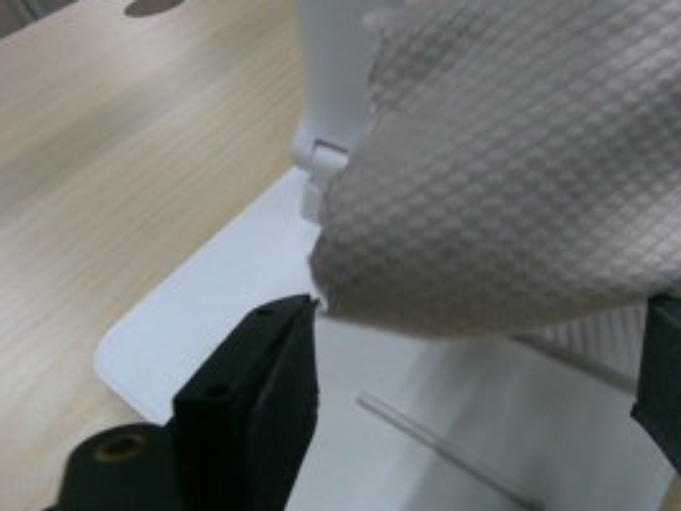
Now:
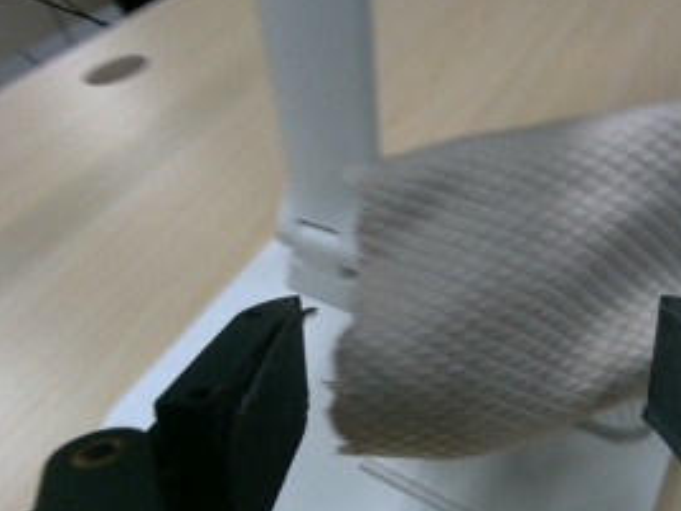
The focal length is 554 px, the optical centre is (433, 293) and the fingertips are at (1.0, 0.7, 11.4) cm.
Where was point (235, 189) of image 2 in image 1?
[261, 121]
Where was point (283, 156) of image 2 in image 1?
[302, 66]
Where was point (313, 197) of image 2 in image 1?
[331, 110]
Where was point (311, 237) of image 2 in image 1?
[326, 158]
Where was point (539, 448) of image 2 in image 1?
[548, 390]
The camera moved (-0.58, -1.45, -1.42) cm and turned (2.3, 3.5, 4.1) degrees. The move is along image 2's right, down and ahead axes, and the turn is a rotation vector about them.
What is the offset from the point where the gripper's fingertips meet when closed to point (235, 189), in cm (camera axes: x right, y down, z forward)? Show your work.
Match in image 1: (261, 121)
Lens distortion: small
Without the rotation = (261, 121) rotated by (-2.3, -3.5, -4.1) degrees = (214, 156)
Parallax in y = 156 - 189 = -33 px
Pixels from centre = 156 - 293 = -137 px
Depth = (focal length · move down - pixels from centre · move ahead) / parallax = (554 · (-1.45) - (-137) · (-1.42)) / (-33) = (-803.3 - 194.54) / (-33) = -997.84 / (-33) = 30.2 cm
Right of the camera = (x - centre x) · depth / focal length = (235 - 433) · 30.2 / 554 = -10.8 cm
Down from the camera = (y - centre y) · depth / focal length = (189 - 293) · 30.2 / 554 = -5.7 cm
Offset = (right, down, depth) - fingertips = (-10.8, -5.7, 30.2) - (1.0, 0.7, 11.4) = (-11.8, -6.4, 18.8) cm
Between the fingers? no
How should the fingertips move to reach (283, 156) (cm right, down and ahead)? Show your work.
Match in image 1: (302, 66)
Lens distortion: small
Without the rotation = (302, 66) rotated by (-2.3, -3.5, -4.1) degrees = (253, 99)
Parallax in y = 99 - 156 = -57 px
Pixels from centre = 99 - 293 = -194 px
Depth = (focal length · move down - pixels from centre · move ahead) / parallax = (554 · (-1.45) - (-194) · (-1.42)) / (-57) = (-803.3 - 275.48) / (-57) = -1078.78 / (-57) = 18.9 cm
Right of the camera = (x - centre x) · depth / focal length = (283 - 433) · 18.9 / 554 = -5.1 cm
Down from the camera = (y - centre y) · depth / focal length = (156 - 293) · 18.9 / 554 = -4.7 cm
Offset = (right, down, depth) - fingertips = (-5.1, -4.7, 18.9) - (1.0, 0.7, 11.4) = (-6.1, -5.4, 7.5) cm
Between the fingers? no
